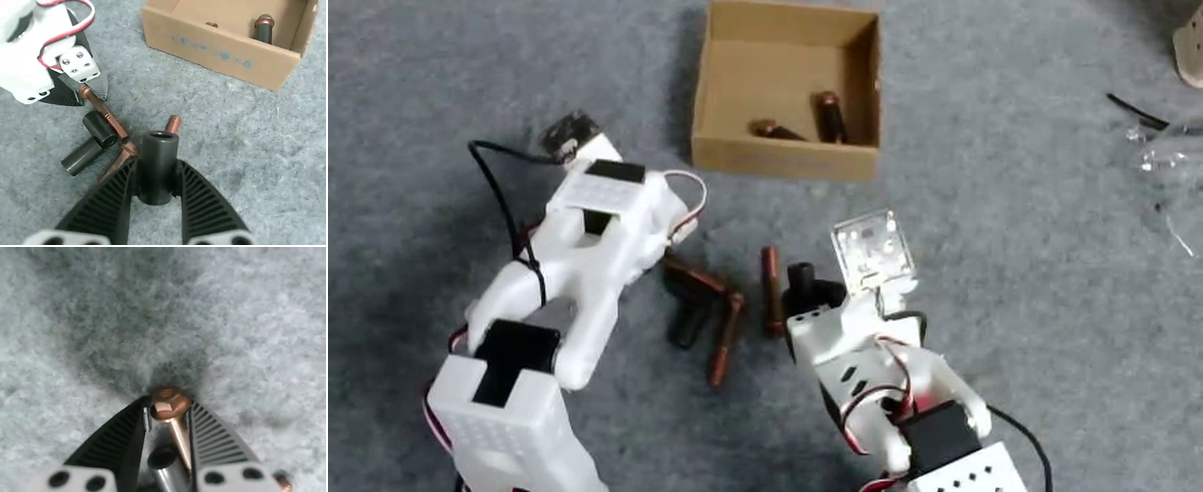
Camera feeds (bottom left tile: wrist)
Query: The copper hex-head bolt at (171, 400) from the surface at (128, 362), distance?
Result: 2.7 centimetres
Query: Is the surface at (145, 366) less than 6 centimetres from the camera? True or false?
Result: false
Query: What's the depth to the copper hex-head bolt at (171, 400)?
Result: 10.5 centimetres
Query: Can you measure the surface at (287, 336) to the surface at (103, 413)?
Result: 9.8 centimetres
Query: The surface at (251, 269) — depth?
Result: 9.9 centimetres
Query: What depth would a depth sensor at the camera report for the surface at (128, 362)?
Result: 10.9 centimetres
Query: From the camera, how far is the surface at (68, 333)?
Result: 10.2 centimetres
